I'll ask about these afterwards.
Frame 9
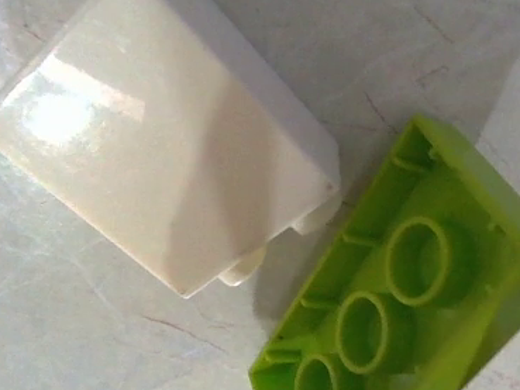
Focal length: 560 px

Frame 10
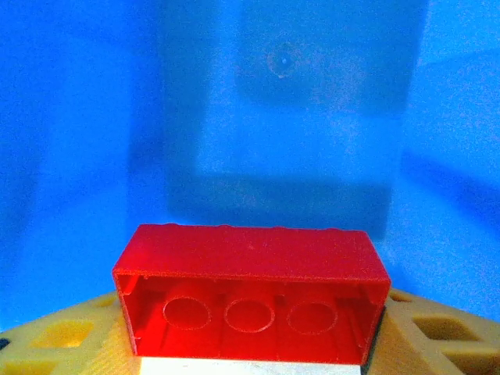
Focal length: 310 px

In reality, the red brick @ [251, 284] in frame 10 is 3.4 cm wide.
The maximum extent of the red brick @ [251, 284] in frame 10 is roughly 6.1 cm.
